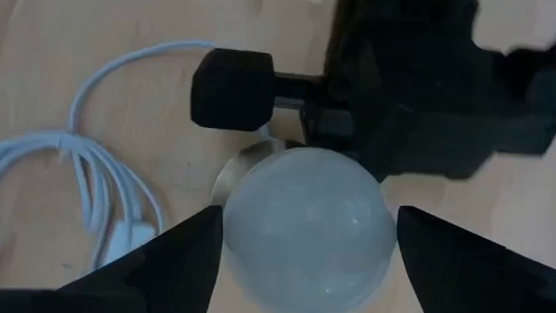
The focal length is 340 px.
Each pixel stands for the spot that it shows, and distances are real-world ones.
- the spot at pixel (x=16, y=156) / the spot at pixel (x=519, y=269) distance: 0.284 metres
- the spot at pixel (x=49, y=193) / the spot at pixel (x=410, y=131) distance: 0.240 metres
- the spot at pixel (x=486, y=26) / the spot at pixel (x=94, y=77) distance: 0.307 metres
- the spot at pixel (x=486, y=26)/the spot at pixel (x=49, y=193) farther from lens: The spot at pixel (x=486, y=26)
